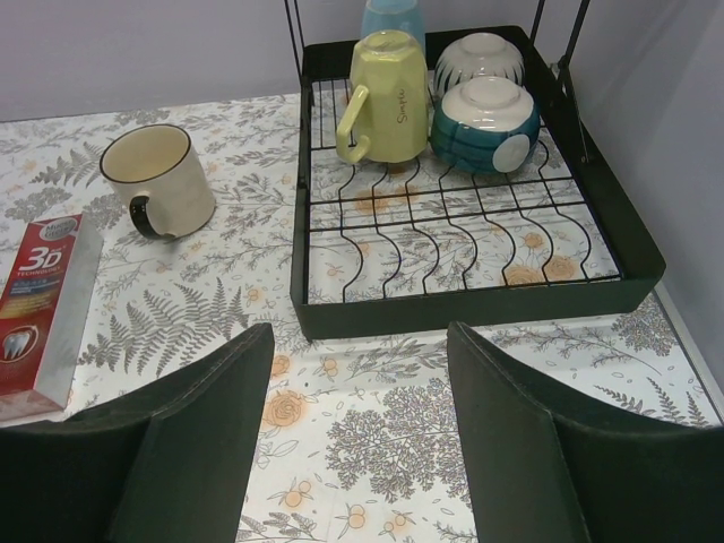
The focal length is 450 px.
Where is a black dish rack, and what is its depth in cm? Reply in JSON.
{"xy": [382, 310], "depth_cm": 33.3}
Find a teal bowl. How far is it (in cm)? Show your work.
Position in the image: (487, 123)
Edge pixels: (432, 125), (539, 125)
Span in pixels = 539 - 432 = 107 px
Real span ~ 10.6 cm
Distance from the camera = focal length * real span / span in pixels = 450 * 10.6 / 107 = 44.6 cm
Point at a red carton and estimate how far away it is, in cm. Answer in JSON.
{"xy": [49, 289], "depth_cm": 39.9}
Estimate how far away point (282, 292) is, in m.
0.426
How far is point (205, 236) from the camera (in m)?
0.477
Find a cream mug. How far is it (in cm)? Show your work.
Position in the image: (154, 198)
Edge pixels: (135, 130), (179, 237)
Span in pixels = sqrt((179 - 135)**2 + (237 - 130)**2) = 116 px
Real span ~ 11.7 cm
Distance from the camera = focal length * real span / span in pixels = 450 * 11.7 / 116 = 45.4 cm
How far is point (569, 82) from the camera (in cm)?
44.6
